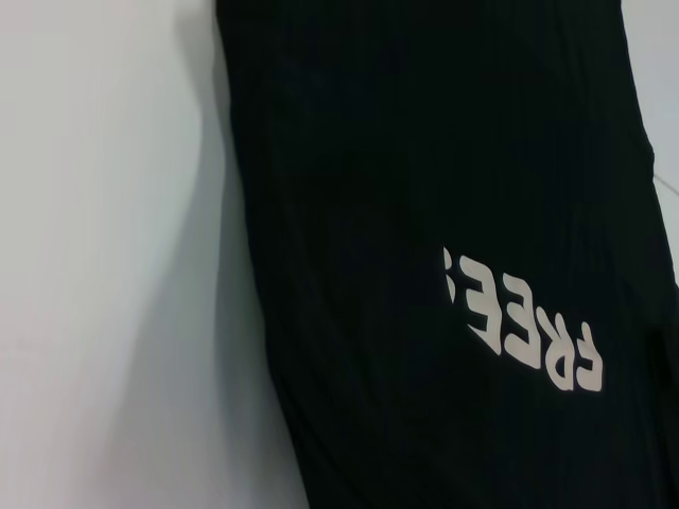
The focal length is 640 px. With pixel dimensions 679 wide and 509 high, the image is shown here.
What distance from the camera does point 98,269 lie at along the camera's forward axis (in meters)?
0.208

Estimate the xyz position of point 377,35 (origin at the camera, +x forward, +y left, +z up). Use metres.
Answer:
(0.355, -0.025, 0.122)

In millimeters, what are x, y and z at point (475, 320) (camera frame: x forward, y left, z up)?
(345, -77, -33)

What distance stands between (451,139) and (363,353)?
172mm

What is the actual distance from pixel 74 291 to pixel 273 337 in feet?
0.229

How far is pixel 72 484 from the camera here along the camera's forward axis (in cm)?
18.3

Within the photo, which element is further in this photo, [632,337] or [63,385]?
[632,337]

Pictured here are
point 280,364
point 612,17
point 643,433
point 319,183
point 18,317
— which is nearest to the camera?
point 18,317

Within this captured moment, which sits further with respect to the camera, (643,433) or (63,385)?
(643,433)

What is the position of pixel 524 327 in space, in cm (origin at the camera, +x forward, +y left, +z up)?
(38.0, -11.3, -4.0)

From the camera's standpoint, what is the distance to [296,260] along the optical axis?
10.02 inches

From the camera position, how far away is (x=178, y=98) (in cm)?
25.3

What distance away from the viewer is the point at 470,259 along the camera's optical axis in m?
0.365

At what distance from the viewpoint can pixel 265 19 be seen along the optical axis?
284mm

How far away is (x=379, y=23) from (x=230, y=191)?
0.161 meters

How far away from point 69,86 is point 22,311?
0.265 ft

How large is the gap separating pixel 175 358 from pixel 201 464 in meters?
0.036

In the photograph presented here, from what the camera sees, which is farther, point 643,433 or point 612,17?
point 612,17

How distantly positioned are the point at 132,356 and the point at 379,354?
4.36 inches

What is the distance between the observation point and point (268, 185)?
0.840 feet

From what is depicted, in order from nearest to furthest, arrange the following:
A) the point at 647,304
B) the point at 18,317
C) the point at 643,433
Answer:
1. the point at 18,317
2. the point at 643,433
3. the point at 647,304

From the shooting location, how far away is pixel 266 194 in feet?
0.835

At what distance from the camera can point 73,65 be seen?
0.225 m
